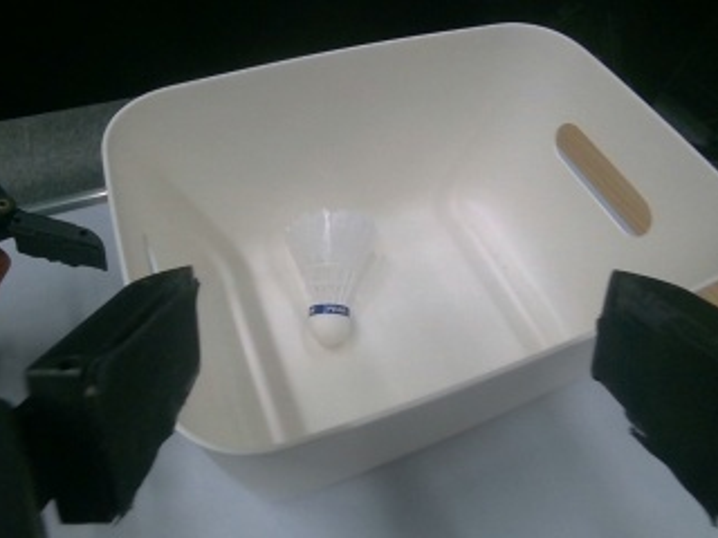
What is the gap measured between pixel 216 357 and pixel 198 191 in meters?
0.099

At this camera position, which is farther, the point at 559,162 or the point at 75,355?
the point at 559,162

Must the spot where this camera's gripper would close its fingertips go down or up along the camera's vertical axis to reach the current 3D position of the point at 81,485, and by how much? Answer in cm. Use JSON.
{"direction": "down", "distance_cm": 2.2}

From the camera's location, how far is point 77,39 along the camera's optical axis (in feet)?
3.521

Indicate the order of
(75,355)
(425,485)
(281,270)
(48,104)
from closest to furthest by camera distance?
(75,355), (425,485), (281,270), (48,104)

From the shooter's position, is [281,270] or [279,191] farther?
[281,270]

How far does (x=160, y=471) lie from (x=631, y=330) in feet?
0.889

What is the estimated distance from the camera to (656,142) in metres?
0.249

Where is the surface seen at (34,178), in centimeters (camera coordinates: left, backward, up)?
(81.0, -118.9, 22.7)

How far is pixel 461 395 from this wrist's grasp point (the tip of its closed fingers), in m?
0.076

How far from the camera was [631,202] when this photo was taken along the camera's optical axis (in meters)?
0.441

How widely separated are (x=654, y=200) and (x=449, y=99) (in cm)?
13.4

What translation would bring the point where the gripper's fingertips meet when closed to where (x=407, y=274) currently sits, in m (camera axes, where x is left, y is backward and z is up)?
(-0.029, -0.245, 0.002)

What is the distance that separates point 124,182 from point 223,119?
2.53 inches

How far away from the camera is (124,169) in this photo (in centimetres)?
22.5

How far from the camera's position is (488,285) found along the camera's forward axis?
14.04 inches

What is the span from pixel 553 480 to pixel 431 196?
21.2 cm

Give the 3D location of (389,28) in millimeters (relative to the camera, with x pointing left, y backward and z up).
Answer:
(-81, -1318, 653)

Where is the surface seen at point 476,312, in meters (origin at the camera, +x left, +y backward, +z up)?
(-0.082, -0.343, -0.031)

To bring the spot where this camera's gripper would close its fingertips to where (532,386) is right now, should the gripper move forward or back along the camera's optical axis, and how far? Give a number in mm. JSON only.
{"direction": "forward", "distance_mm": 126}

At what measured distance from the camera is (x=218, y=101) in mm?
247

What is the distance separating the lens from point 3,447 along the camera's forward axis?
53mm

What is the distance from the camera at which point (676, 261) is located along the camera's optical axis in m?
0.252

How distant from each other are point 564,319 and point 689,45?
49.88 inches

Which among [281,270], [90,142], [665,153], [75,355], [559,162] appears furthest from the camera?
[90,142]

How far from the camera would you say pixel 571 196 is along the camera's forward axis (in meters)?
0.314

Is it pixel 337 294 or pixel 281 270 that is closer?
pixel 337 294
